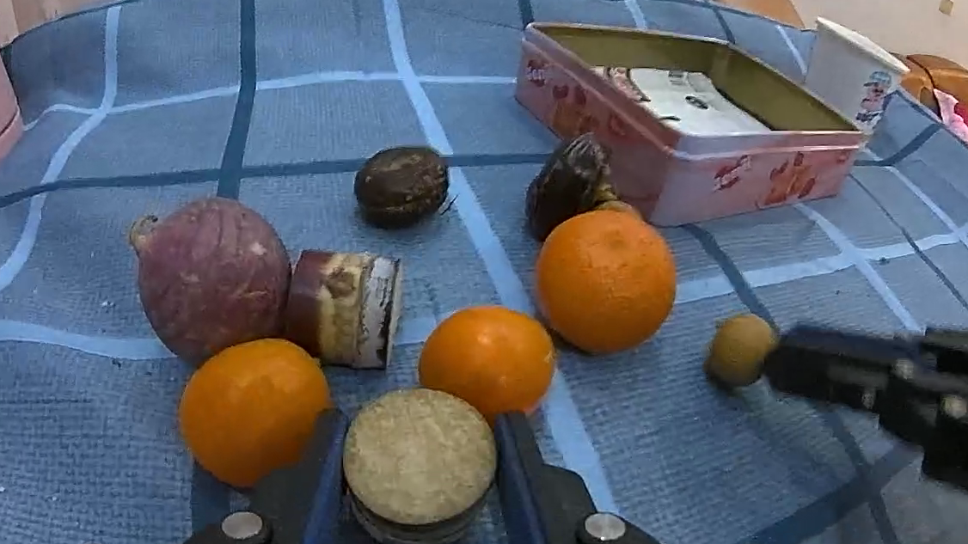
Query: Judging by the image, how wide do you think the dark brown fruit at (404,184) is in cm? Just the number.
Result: 3.6
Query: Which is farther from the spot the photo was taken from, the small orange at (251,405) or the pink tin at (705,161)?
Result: pink tin
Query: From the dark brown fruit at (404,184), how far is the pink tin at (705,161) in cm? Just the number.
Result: 13.2
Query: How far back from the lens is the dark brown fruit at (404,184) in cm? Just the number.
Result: 20.0
